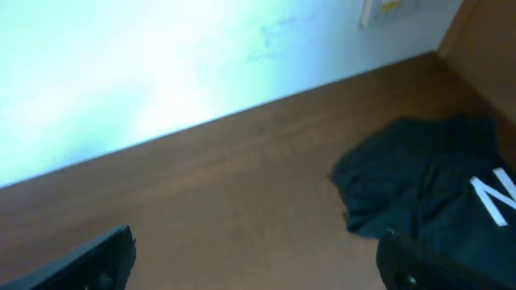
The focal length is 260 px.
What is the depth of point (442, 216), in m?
0.43
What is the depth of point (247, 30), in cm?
45.0
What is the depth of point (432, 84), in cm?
58.4
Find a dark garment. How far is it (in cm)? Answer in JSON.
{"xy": [401, 177], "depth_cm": 47.6}
